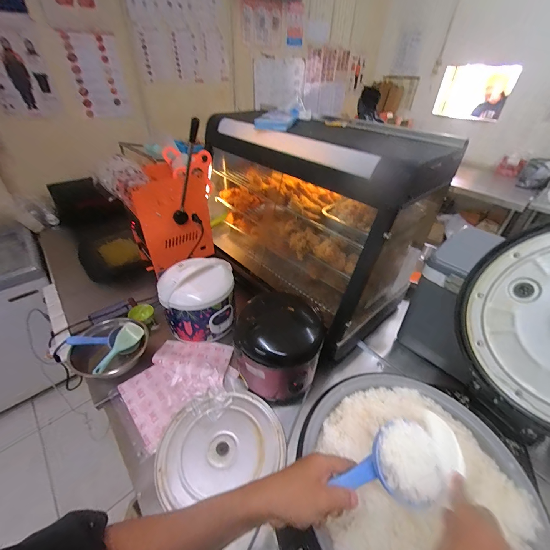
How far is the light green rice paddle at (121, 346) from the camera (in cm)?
96.4
